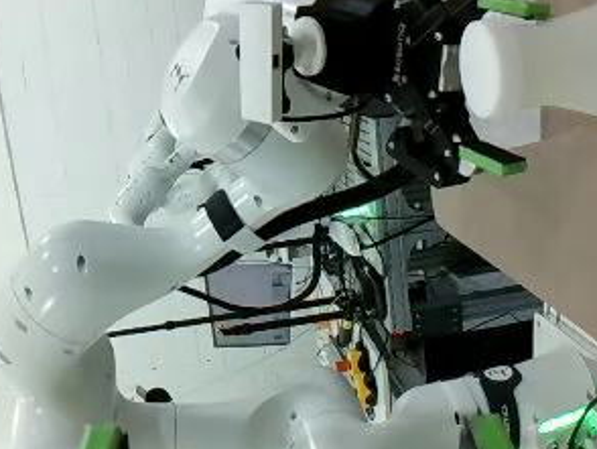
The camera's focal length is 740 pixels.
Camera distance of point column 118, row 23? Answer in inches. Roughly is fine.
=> Close to 149in.
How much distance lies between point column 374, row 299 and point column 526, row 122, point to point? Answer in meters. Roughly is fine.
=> Roughly 1.37m.
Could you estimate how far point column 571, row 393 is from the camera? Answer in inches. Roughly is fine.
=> 33in, roughly.
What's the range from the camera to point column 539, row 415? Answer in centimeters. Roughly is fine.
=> That's 84cm.
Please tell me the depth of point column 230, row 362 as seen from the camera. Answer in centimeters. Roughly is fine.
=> Maybe 395cm.
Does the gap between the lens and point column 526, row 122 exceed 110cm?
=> No.
